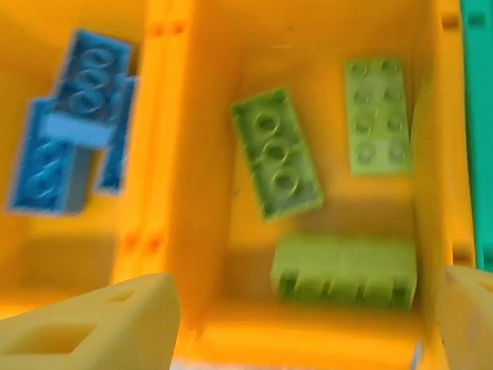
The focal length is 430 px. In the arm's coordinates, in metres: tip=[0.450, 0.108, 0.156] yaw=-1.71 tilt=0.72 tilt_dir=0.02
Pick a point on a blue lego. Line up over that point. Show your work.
Blue lego: at (86, 103)
Spot straight below the gripper: (337, 267)
Offset right in the picture ≈ -0.129 m
Offset up in the picture ≈ 0.084 m
Picture right, in the arm's axes = (cos(yaw), sin(yaw)) = (cos(-1.71), sin(-1.71)) = (-0.139, -0.990)
Picture up, in the arm's axes = (-sin(yaw), cos(yaw)) = (0.990, -0.139)
Move = offset right × picture right + offset up × picture up = -0.129 × (-0.139, -0.990) + 0.084 × (0.990, -0.139) = (0.101, 0.116) m
Target = tip + move = (0.450, 0.108) + (0.101, 0.116) = (0.551, 0.224) m
Length of the move = √(0.101² + 0.116²) = 0.154 m
Lined up already (within 0.02 m)? 0.154 ≥ 0.02, so no
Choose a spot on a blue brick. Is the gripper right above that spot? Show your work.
Blue brick: at (112, 167)
Spot straight below the gripper: (337, 267)
Offset right in the picture ≈ -0.117 m
Offset up in the picture ≈ 0.051 m
Picture right, in the arm's axes = (cos(yaw), sin(yaw)) = (cos(-1.71), sin(-1.71)) = (-0.139, -0.990)
Picture up, in the arm's axes = (-sin(yaw), cos(yaw)) = (0.990, -0.139)
Move = offset right × picture right + offset up × picture up = -0.117 × (-0.139, -0.990) + 0.051 × (0.990, -0.139) = (0.067, 0.109) m
Target = tip + move = (0.450, 0.108) + (0.067, 0.109) = (0.517, 0.217) m
Length of the move = √(0.067² + 0.109²) = 0.128 m
Lined up (within 0.02 m)? 0.128 ≥ 0.02, so no
